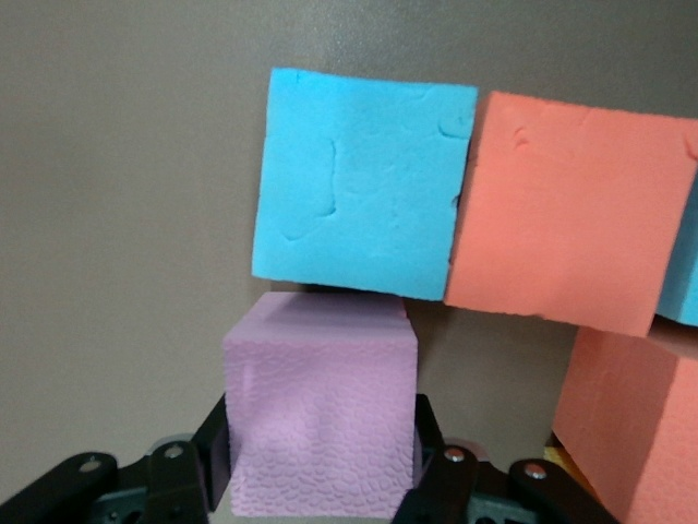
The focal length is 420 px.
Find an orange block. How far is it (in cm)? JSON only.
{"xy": [575, 190], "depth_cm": 11.6}
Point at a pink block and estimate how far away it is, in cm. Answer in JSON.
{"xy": [321, 365], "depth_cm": 12.4}
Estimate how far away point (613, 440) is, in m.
0.14
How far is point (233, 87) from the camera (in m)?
0.18
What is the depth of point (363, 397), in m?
0.12
